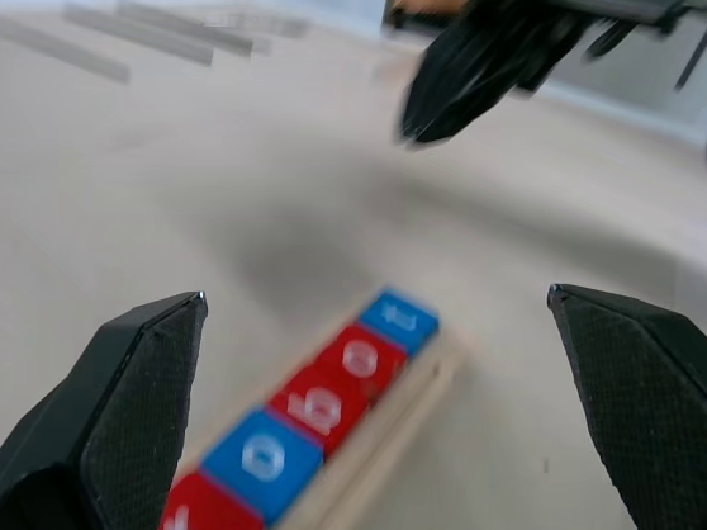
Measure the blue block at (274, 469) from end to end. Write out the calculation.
True size ≈ 3.1 cm
Opposite edges: (230, 431), (300, 491)
Size in pixels = √((300 - 230)² + (491 - 431)²) = 92 px
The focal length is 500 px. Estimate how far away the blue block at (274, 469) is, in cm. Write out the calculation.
Depth = focal length · true size / size in pixels = 500 · 3.1 / 92 = 16.8 cm
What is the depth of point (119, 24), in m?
0.564
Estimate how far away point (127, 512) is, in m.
0.066
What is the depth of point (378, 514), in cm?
16.7
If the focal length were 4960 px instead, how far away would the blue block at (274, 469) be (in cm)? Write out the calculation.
Depth = focal length · true size / size in pixels = 4960 · 3.1 / 92 = 167.1 cm
